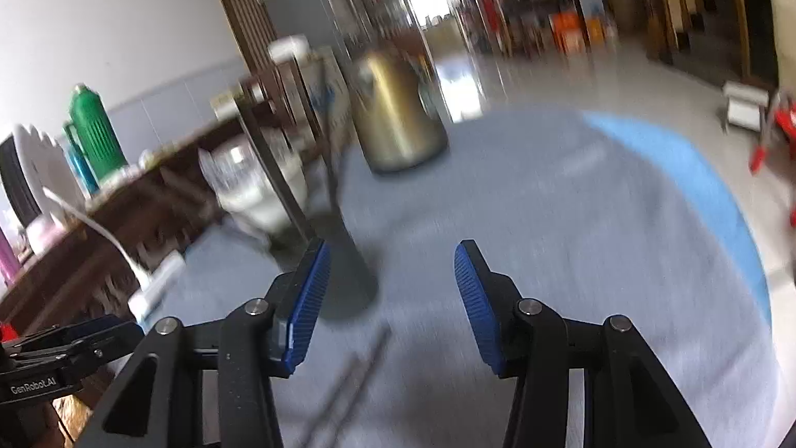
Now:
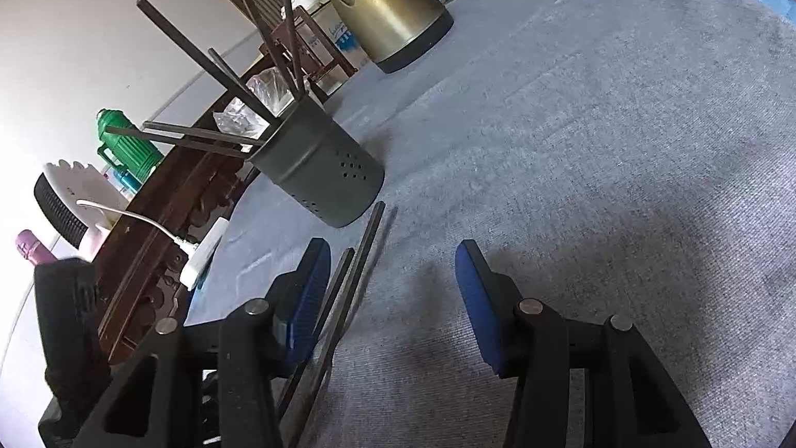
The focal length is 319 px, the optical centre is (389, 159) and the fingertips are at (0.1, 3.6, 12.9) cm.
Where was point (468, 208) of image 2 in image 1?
[459, 343]
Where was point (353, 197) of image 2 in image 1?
[344, 295]
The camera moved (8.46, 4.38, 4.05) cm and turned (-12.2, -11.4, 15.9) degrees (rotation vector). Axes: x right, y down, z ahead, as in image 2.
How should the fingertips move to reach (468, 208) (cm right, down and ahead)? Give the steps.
Same point in image 1: (459, 343)
Lens distortion: too large to triangulate
Estimated depth ≈ 18.3 cm
Right of the camera ≈ 4.7 cm
Down from the camera ≈ 2.9 cm
From the fingertips = (right, down, depth) - fingertips = (4.7, 2.9, 18.3) - (0.1, 3.6, 12.9) = (4.6, -0.7, 5.4) cm
Between the fingers? no
